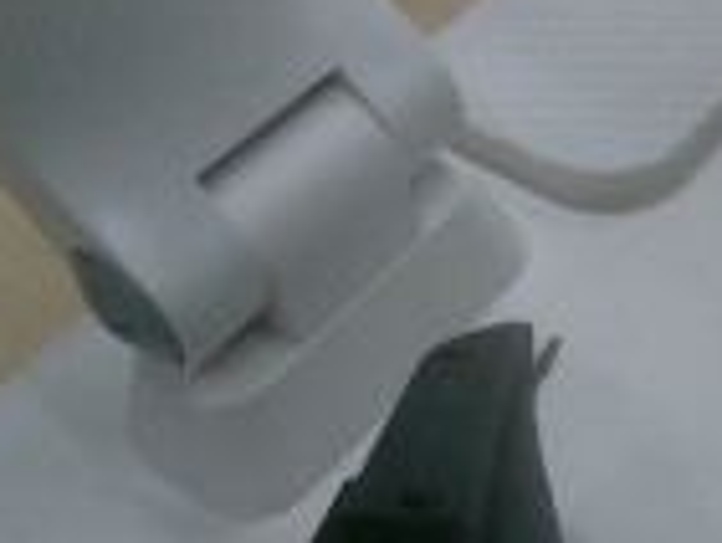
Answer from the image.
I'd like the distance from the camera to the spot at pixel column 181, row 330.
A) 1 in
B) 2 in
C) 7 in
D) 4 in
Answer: D
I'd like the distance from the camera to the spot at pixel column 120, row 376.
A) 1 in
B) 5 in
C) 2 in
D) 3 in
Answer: B
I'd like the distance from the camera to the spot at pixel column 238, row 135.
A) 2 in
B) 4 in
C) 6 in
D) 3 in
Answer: B
